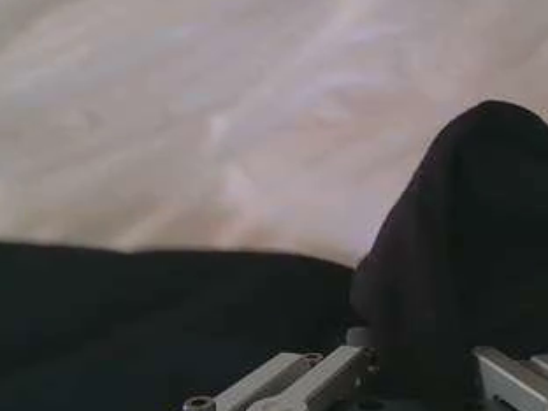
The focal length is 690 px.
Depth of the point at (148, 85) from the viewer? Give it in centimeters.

Roughly 55.4 cm.

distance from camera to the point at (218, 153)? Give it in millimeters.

Estimated at 460 mm.

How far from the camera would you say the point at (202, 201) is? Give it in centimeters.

Roughly 42.1 cm from the viewpoint.

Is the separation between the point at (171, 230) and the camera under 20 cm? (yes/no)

no

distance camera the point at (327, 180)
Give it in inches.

About 15.3 in.

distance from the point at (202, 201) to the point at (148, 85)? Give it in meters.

Looks like 0.171 m.

